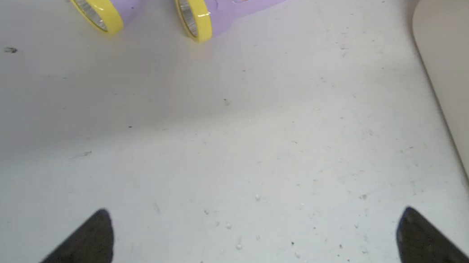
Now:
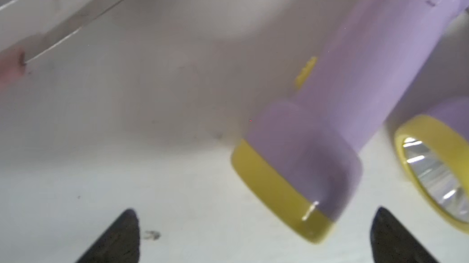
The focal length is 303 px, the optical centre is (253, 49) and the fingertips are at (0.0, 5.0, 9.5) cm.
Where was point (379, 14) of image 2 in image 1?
out of view
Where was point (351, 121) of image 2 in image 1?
out of view
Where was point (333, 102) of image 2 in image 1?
out of view
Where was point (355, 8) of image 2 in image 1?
out of view
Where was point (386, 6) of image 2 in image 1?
out of view
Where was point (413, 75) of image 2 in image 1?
out of view
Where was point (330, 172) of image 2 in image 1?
out of view
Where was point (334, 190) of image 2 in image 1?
[126, 5]
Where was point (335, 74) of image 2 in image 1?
out of view
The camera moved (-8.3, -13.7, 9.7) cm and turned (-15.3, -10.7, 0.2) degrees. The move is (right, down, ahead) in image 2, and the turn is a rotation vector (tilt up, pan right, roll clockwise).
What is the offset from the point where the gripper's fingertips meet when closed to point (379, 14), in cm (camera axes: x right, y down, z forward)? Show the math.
In image 1: out of view, so can't triangulate
Estimated depth ~ 11.8 cm
Right of the camera = (x - centre x) * depth / focal length = (379 - 253) * 11.8 / 303 = 4.9 cm
Down from the camera = (y - centre y) * depth / focal length = (14 - 49) * 11.8 / 303 = -1.4 cm
Offset = (right, down, depth) - fingertips = (4.9, -1.4, 11.8) - (0.0, 5.0, 9.5) = (4.9, -6.4, 2.3) cm
Between the fingers? no
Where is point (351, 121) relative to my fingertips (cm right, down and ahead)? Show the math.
In image 1: out of view, so can't triangulate
Estimated depth ~ 11.0 cm
Right of the camera = (x - centre x) * depth / focal length = (351 - 253) * 11.0 / 303 = 3.6 cm
Down from the camera = (y - centre y) * depth / focal length = (121 - 49) * 11.0 / 303 = 2.6 cm
Offset = (right, down, depth) - fingertips = (3.6, 2.6, 11.0) - (0.0, 5.0, 9.5) = (3.6, -2.4, 1.5) cm
Between the fingers? no
